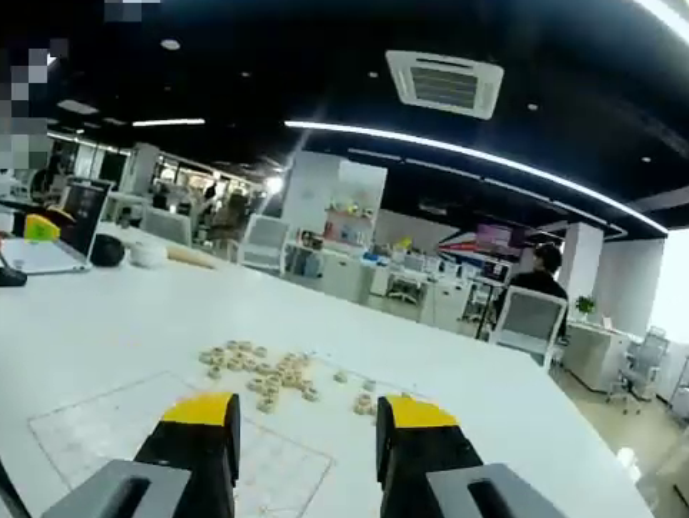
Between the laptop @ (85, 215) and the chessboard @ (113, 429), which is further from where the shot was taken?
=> The laptop.
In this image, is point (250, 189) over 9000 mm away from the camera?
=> No.
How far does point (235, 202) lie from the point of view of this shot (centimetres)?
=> 464.3 cm.
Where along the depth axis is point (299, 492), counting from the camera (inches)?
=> 9.6 in.
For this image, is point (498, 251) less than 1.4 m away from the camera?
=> No.
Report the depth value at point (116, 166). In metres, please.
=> 4.211 m.
